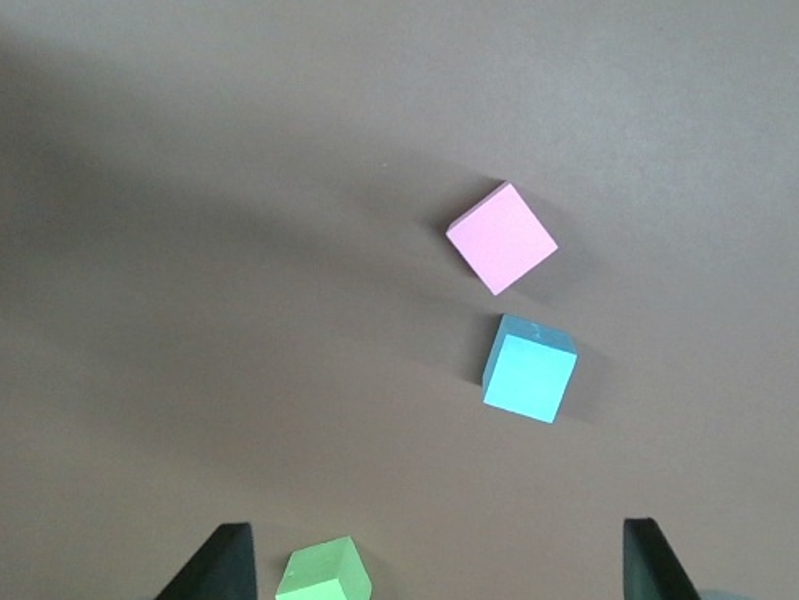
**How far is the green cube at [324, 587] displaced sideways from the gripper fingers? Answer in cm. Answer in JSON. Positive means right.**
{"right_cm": -12.2}

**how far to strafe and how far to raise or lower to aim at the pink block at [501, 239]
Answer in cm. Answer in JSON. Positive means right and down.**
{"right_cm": 2.8, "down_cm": -6.9}

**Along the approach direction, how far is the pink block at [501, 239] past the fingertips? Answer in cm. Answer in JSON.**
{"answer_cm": 30.5}

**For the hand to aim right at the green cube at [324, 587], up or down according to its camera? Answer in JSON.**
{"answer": "down"}

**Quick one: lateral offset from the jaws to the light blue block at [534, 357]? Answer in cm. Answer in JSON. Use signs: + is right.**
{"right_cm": 5.4}

